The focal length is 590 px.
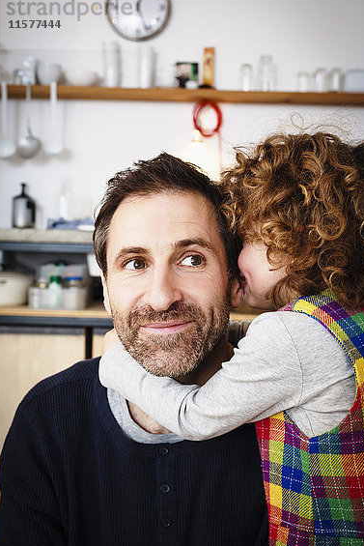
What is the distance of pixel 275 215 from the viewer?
1.24 m

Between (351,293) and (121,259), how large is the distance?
49 centimetres

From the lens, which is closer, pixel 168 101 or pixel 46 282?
pixel 46 282

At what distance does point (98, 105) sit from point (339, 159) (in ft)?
10.1

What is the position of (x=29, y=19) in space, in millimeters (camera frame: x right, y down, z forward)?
(-1047, -1737, 4042)

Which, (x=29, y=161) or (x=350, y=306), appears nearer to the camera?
(x=350, y=306)

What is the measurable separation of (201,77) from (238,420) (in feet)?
10.7

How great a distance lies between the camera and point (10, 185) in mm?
4115

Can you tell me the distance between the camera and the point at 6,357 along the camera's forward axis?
3204 mm

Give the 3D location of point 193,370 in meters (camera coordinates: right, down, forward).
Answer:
(0.03, 0.22, 1.31)

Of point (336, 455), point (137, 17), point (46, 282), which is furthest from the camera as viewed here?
point (137, 17)

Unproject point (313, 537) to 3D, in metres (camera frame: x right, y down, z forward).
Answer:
(0.25, 0.51, 1.13)

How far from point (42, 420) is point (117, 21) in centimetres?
335

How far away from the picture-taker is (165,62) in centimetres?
398

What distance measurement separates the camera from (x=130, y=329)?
1.26 metres

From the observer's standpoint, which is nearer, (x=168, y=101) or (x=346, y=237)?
(x=346, y=237)

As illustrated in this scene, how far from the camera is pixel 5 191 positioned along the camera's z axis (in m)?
4.12

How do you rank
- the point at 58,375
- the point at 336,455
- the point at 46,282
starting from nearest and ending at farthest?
the point at 336,455, the point at 58,375, the point at 46,282

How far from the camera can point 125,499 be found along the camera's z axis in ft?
4.06

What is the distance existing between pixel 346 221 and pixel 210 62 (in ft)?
9.98

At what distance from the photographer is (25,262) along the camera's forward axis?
410 centimetres

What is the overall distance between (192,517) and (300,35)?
11.7 feet

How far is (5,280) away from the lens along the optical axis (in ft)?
10.8
